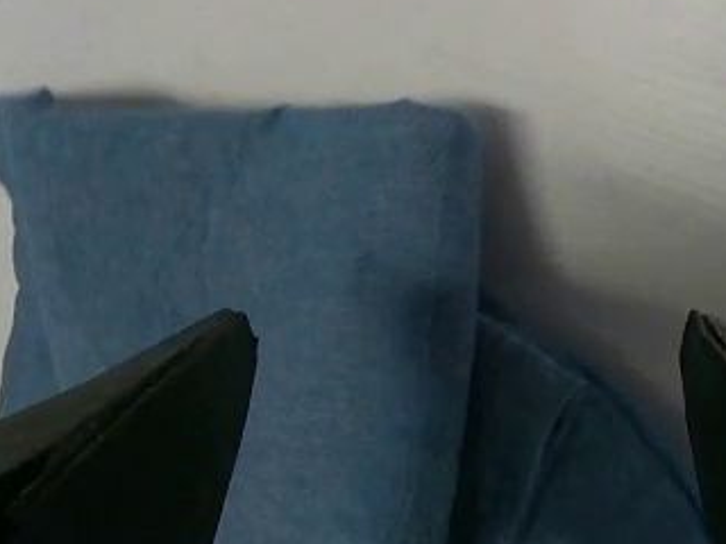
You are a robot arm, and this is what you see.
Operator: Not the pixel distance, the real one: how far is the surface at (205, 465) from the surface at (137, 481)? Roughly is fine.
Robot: 0.02 m.
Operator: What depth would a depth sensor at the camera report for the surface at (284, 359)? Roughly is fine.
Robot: 0.21 m.
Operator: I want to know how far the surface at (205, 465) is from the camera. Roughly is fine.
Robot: 0.13 m.
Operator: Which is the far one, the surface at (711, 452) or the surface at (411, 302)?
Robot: The surface at (411, 302).
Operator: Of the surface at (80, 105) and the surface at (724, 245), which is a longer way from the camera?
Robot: The surface at (80, 105).
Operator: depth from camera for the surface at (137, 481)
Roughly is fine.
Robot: 0.11 m.
